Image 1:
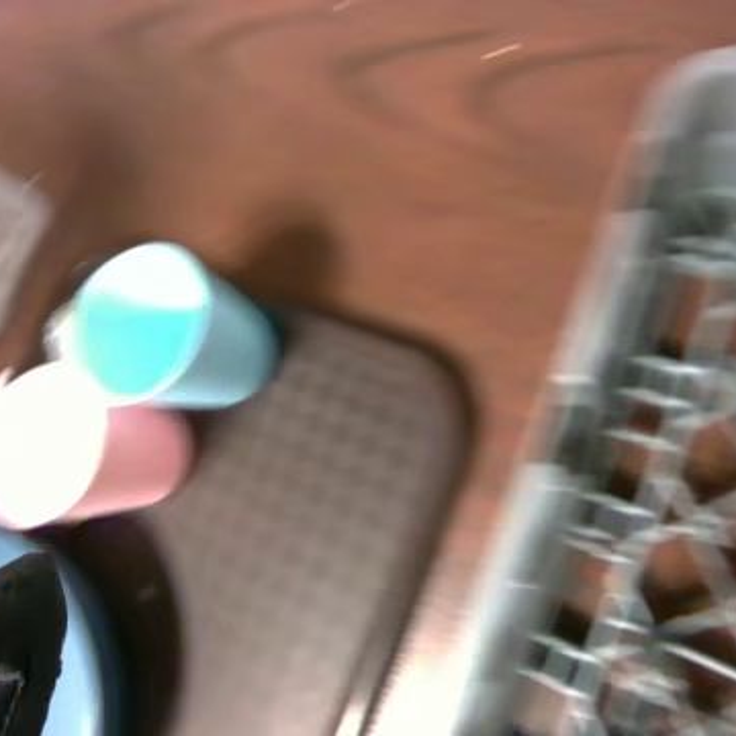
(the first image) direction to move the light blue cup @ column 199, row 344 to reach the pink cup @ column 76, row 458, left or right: left
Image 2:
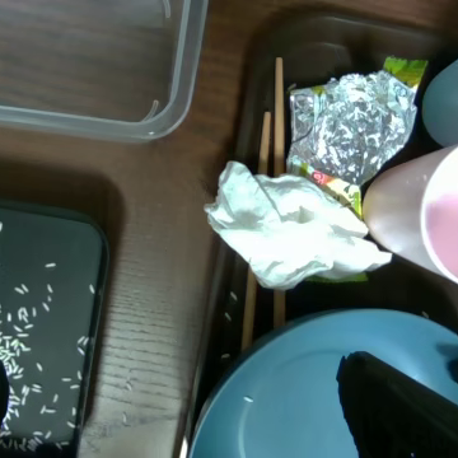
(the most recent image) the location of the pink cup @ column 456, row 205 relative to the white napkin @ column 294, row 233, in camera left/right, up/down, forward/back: 0.086 metres to the right, 0.016 metres up and 0.016 metres back
